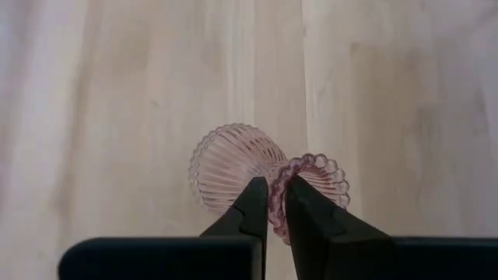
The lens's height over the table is 21 centimetres.
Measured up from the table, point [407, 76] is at 0 centimetres.
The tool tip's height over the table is 10 centimetres.
